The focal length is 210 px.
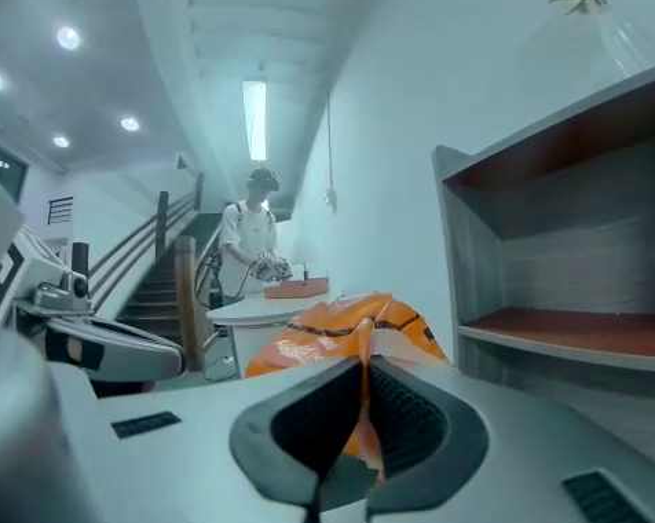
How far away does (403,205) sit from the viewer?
1.922 ft

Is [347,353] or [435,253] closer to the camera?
[347,353]

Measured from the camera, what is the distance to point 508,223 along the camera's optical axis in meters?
0.258

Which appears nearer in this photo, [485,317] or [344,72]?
[485,317]

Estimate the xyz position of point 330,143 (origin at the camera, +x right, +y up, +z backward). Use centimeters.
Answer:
(0.1, 80.3, -131.7)

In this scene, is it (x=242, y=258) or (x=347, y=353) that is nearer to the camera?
(x=347, y=353)

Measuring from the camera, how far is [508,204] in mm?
253

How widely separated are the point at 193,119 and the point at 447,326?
2.795m

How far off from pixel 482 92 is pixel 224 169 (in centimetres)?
372.8

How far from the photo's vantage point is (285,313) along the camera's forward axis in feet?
2.171

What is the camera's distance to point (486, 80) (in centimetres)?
25.0

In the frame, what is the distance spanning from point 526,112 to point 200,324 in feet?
9.425

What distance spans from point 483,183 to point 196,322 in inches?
103.36

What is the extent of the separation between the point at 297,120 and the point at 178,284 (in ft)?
7.352

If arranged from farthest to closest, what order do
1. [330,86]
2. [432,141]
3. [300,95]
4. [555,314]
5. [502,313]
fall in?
[300,95]
[330,86]
[432,141]
[502,313]
[555,314]

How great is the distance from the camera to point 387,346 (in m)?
0.107

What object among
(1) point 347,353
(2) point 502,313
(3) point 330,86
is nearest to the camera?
(1) point 347,353

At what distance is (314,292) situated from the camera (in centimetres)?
108.5

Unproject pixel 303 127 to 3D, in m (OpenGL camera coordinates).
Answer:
(-0.344, 1.624, -2.303)

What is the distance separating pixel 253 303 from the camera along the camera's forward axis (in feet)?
3.097

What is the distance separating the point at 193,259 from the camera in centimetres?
215.3

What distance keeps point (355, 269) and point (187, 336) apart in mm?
2090

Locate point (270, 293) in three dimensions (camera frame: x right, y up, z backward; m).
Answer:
(-0.301, -0.169, -1.097)
